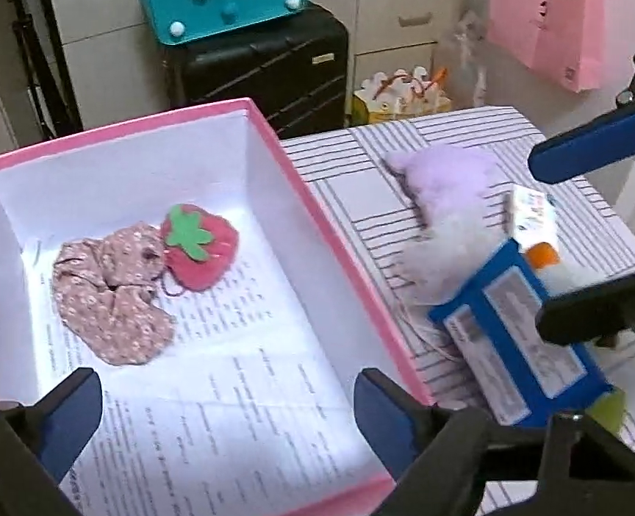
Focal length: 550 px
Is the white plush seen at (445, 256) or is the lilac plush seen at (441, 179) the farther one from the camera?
The lilac plush is farther.
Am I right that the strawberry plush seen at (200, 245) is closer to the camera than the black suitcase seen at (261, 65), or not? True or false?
true
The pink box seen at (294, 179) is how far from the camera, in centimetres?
34cm or so.
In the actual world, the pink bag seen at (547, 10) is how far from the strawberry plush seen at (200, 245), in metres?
About 0.98m.
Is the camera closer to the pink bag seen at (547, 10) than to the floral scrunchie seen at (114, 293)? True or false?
false
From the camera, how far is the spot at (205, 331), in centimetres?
Approximately 38cm.
